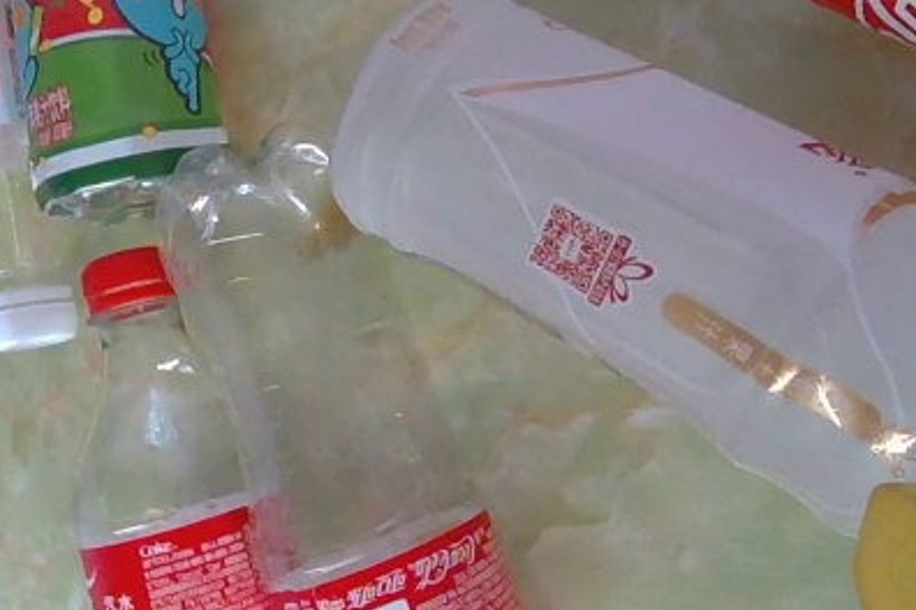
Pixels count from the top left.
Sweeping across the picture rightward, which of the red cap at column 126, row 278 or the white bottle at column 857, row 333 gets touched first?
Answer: The red cap
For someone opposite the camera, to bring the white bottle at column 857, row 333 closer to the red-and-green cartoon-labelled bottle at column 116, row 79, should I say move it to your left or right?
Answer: Right
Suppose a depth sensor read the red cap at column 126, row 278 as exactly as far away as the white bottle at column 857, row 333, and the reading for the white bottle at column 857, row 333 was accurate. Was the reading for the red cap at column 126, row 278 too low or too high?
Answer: Too low
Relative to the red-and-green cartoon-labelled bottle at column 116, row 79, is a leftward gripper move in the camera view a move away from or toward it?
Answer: Toward
